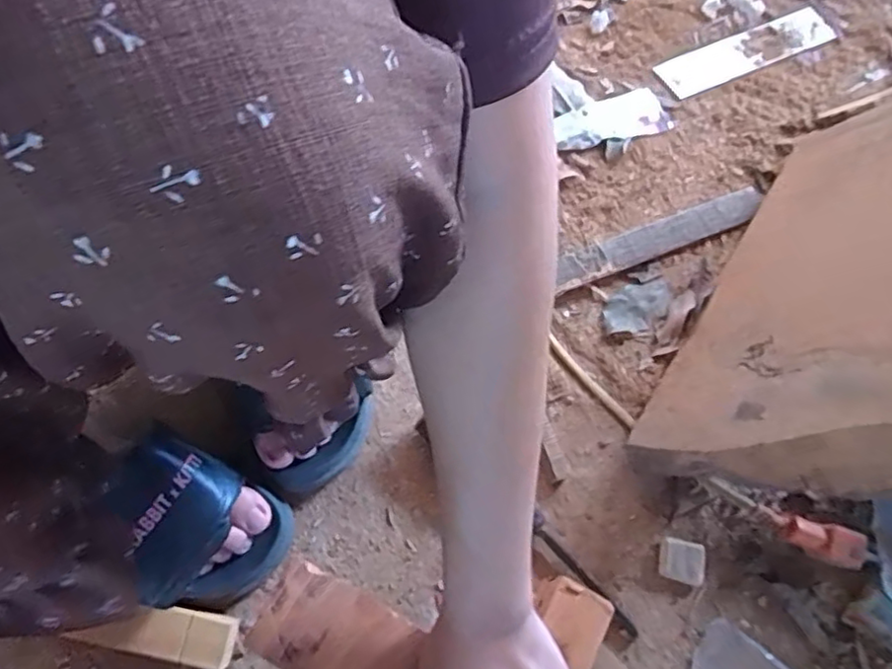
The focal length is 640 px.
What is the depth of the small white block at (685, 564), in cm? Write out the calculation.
Edge pixels: (682, 539), (682, 583)
True span parallel to the image plane ≈ 3.5 cm
Span in pixels = 583 - 539 = 44 px
Depth = focal length × true span / span in pixels = 640 × 3.5 / 44 = 50.9 cm
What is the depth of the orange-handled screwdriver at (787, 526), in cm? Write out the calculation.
Edge pixels: (698, 481), (869, 547)
True span parallel to the image plane ≈ 14.3 cm
Span in pixels = √((869 - 698)² + (547 - 481)²) = 183 px
Depth = focal length × true span / span in pixels = 640 × 14.3 / 183 = 50.0 cm
